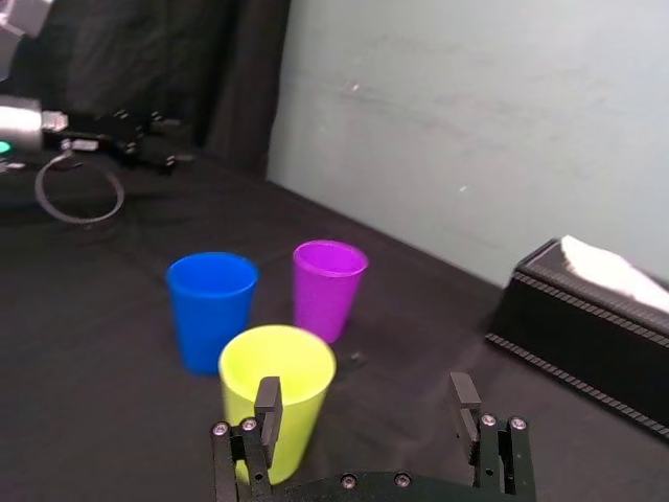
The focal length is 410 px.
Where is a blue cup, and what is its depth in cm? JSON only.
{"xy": [213, 309], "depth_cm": 28.5}
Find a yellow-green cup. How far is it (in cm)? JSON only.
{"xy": [298, 365], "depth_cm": 26.6}
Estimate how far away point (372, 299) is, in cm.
46.8
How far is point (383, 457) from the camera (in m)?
0.286
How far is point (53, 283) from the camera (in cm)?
39.4
